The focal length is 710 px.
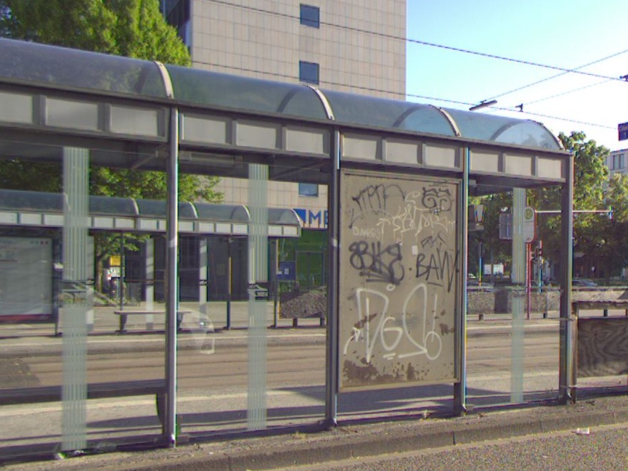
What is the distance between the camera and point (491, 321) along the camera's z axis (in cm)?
1883

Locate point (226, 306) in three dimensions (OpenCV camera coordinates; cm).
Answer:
(-216, 172, 1805)

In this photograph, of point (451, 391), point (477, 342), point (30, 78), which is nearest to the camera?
point (30, 78)

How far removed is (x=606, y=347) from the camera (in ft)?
25.1

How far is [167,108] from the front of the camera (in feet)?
18.3

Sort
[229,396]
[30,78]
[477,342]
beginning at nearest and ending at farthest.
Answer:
[30,78]
[229,396]
[477,342]

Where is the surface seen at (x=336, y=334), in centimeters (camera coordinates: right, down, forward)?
(20, 82, 614)

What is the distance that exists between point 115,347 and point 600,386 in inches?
365

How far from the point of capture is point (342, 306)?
6.15 metres

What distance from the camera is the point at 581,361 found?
7.49 metres

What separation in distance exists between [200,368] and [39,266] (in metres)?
6.85

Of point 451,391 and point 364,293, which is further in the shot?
point 451,391

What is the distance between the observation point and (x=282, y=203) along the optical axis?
43295 millimetres

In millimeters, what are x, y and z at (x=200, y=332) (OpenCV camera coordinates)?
(-2403, 2017, 15546)

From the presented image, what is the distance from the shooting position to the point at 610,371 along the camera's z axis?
9254 millimetres

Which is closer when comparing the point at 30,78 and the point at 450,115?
the point at 30,78

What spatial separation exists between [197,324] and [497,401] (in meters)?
11.6

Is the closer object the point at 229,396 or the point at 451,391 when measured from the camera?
the point at 451,391

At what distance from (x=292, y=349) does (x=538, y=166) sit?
755 centimetres

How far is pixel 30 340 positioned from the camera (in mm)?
13953

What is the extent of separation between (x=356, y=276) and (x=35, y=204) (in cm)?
1053

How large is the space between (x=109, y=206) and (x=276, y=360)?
5918 millimetres

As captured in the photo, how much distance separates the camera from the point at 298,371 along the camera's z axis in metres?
10.7
